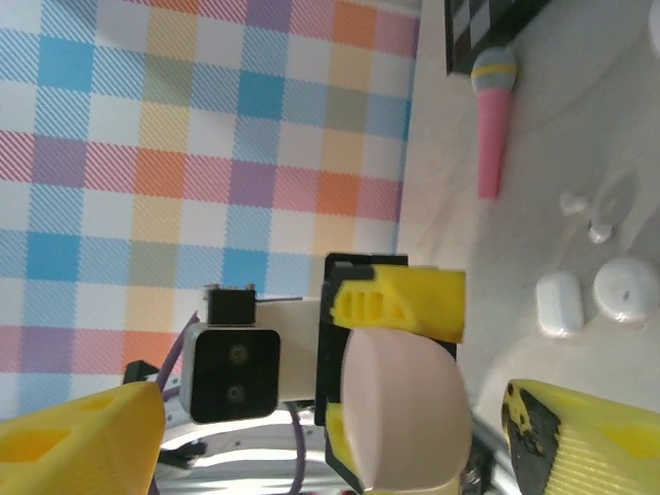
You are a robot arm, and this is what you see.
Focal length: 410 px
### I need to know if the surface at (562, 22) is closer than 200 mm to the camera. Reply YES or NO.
NO

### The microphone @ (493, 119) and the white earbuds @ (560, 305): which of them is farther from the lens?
The microphone lies farther out.

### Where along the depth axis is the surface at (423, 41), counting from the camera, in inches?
About 30 in from the camera.

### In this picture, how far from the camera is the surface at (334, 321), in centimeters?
The camera is 19 cm from the surface at (334, 321).

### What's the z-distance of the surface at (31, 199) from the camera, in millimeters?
Close to 730 mm.

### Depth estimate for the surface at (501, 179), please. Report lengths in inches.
Around 20 in.

